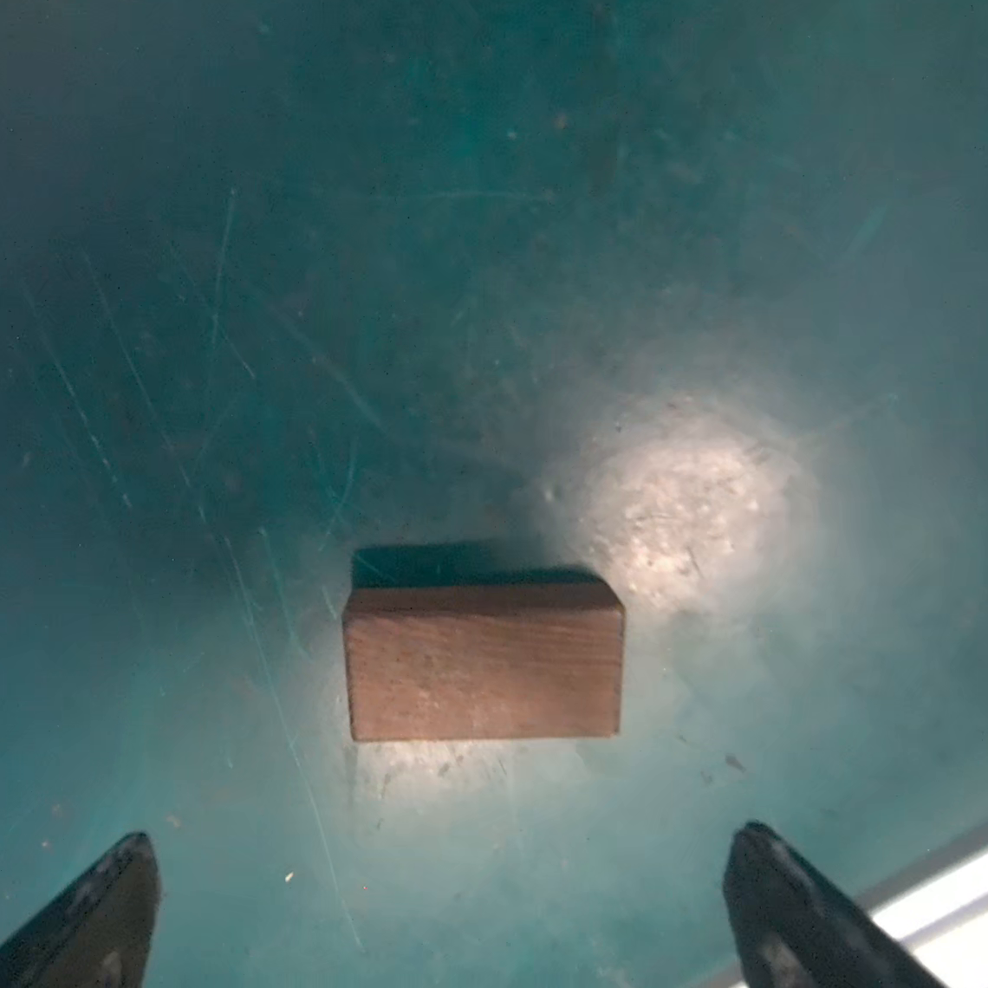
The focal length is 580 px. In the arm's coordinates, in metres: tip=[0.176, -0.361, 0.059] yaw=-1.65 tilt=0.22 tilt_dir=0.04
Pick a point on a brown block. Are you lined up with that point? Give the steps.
Brown block: pixel (484, 664)
Where the gripper would land: (440, 716)
Error right in the picture ~ 0.009 m
Error up in the picture ~ 0.012 m
Picture right, in the arm's axes = (cos(yaw), sin(yaw)) = (cos(-1.65), sin(-1.65)) = (-0.079, -0.997)
Picture up, in the arm's axes = (-sin(yaw), cos(yaw)) = (0.997, -0.079)
Move = error right * picture right + error up * picture up = 0.009 * (-0.079, -0.997) + 0.012 * (0.997, -0.079) = (0.011, -0.010) m
New position = tip + move = (0.176, -0.361) + (0.011, -0.010) = (0.187, -0.371) m
Length of the move = sqrt(0.011**2 + (-0.010)**2) = 0.015 m
Lined up (within 0.02 m)? 0.015 < 0.02, so yes
